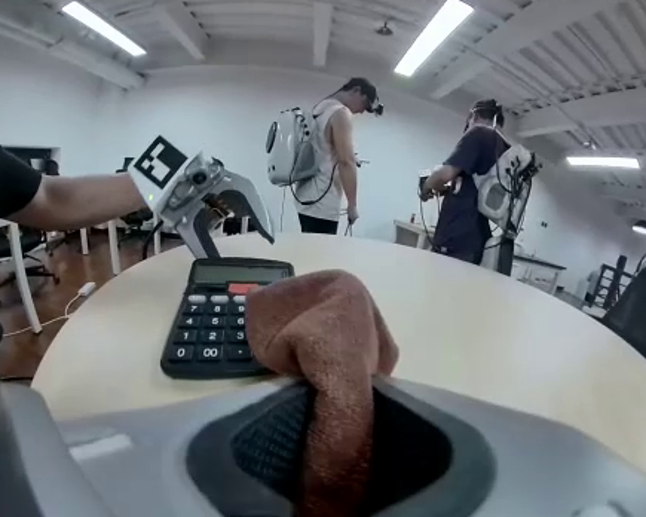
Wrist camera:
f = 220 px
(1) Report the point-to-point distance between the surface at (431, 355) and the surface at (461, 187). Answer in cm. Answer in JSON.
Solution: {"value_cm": 104.7}
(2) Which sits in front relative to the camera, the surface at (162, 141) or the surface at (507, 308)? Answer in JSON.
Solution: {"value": "surface at (162, 141)"}
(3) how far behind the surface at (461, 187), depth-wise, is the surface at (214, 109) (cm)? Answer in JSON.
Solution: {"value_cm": 191.3}
